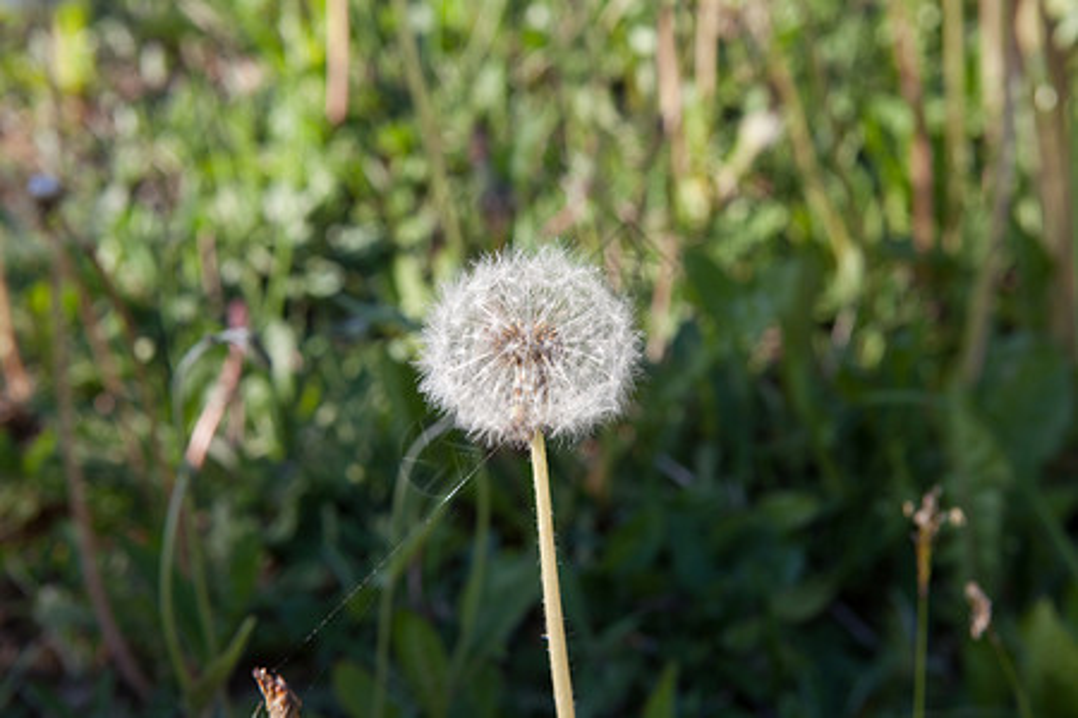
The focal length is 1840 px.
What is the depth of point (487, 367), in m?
0.36
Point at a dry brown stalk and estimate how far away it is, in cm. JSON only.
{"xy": [80, 496], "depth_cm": 57.5}
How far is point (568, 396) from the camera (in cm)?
35.3
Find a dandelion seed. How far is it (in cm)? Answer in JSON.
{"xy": [528, 348], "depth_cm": 35.7}
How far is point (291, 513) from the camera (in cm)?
64.4
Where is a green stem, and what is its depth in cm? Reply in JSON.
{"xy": [168, 580], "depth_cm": 49.3}
